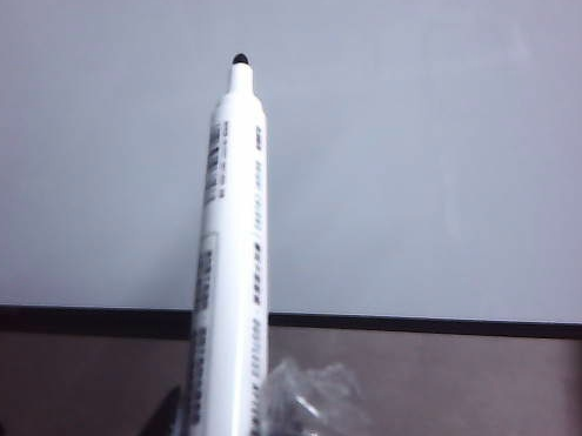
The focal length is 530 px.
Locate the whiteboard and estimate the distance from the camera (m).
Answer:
(426, 146), 0.389 m

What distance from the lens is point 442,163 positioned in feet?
1.292

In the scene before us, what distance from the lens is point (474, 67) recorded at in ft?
1.152

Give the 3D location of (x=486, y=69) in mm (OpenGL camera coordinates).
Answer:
(128, 97, -350)

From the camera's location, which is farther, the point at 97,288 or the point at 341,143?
the point at 97,288

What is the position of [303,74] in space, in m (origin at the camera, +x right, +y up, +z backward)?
(0.009, 0.104, -0.382)

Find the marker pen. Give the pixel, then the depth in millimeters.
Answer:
(232, 265), 105 millimeters

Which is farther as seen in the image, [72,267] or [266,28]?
[72,267]

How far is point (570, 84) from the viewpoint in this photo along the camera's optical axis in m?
0.343

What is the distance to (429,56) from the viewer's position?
1.161 ft

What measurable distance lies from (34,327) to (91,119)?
0.890 feet

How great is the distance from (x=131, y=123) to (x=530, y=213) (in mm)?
321

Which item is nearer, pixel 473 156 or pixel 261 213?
pixel 261 213

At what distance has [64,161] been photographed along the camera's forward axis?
1.585 ft

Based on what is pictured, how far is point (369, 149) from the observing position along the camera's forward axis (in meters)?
0.401

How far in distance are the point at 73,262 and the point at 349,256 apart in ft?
0.958

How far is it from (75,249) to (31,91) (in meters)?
0.169

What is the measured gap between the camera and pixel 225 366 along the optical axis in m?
0.094

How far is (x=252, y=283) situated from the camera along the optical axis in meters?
0.106
